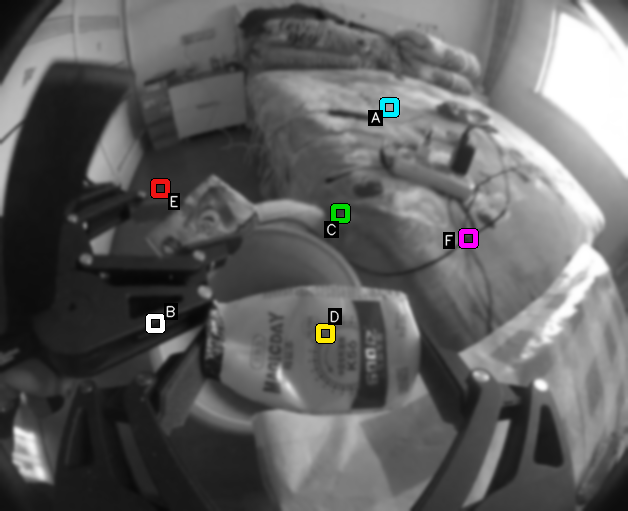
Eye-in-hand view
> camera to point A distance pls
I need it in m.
0.72 m
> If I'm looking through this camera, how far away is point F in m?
0.33 m
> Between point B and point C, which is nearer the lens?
point B
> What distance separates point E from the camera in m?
1.09 m
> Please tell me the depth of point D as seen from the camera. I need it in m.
0.09 m
